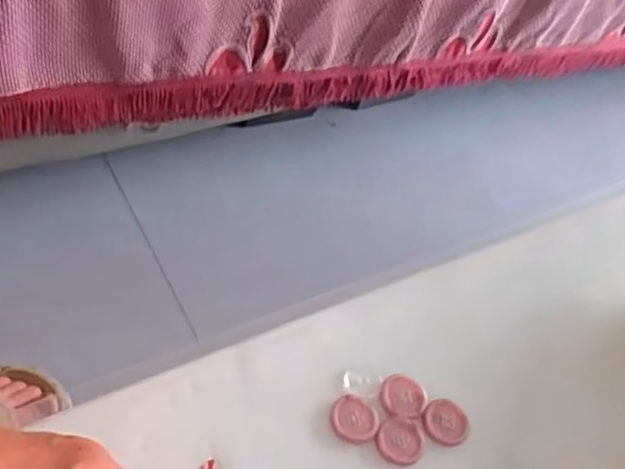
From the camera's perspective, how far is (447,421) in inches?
15.03

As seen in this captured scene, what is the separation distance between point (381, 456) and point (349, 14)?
641 millimetres

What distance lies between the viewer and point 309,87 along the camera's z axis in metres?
0.952

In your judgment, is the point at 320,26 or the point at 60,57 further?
the point at 320,26

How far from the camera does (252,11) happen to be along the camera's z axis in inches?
31.98

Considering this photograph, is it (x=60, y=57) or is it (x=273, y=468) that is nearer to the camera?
(x=273, y=468)

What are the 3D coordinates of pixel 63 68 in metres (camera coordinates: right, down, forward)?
(-0.266, -0.177, 0.731)

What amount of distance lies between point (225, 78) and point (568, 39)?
1.929 feet

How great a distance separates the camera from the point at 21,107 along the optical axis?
0.731m

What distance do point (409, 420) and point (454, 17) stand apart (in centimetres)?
72.3

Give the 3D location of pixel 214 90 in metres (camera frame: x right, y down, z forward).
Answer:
(-0.123, -0.177, 0.864)

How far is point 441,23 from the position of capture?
3.171 feet

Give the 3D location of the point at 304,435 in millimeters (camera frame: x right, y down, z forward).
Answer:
(-5, 103, 355)

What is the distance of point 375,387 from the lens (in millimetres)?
380

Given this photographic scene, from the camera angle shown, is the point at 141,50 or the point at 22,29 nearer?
the point at 22,29

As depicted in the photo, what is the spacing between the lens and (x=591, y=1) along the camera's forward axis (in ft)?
3.575

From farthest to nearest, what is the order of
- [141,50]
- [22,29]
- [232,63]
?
[232,63] > [141,50] > [22,29]

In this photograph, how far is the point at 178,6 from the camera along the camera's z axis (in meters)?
0.729

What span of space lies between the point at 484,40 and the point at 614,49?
337mm

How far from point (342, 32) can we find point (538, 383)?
589 mm

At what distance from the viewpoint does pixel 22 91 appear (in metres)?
0.723

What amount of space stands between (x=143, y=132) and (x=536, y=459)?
657 mm

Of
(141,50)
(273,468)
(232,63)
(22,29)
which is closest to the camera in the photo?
(273,468)
